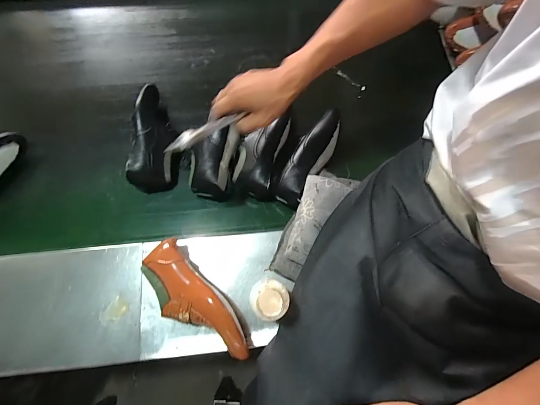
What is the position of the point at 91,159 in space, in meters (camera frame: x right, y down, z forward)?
(-0.451, -0.110, 0.708)

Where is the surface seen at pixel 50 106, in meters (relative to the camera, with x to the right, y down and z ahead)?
(-0.604, -0.264, 0.770)

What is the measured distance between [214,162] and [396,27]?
1.330ft

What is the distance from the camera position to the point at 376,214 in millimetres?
438

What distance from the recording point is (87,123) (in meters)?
0.735

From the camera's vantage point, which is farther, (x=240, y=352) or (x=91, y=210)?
(x=91, y=210)

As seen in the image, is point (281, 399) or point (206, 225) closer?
point (281, 399)

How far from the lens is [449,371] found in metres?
0.393

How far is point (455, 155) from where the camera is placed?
30.2 centimetres

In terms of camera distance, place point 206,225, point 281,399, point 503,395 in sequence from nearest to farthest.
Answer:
point 503,395, point 281,399, point 206,225

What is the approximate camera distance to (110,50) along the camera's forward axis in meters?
0.779

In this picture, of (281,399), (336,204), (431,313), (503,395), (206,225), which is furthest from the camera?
(206,225)

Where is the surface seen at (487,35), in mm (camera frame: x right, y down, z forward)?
(496, -381, 638)

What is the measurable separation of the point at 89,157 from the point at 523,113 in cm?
82.3

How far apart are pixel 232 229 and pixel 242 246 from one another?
0.192 feet

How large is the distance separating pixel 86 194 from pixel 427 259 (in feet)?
2.384

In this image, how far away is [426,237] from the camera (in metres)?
0.388

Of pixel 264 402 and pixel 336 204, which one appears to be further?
pixel 336 204

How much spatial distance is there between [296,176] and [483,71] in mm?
354

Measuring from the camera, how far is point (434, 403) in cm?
39.8

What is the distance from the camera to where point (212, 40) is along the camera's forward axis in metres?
0.804

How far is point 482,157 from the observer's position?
0.874ft

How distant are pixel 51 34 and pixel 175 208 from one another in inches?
26.58
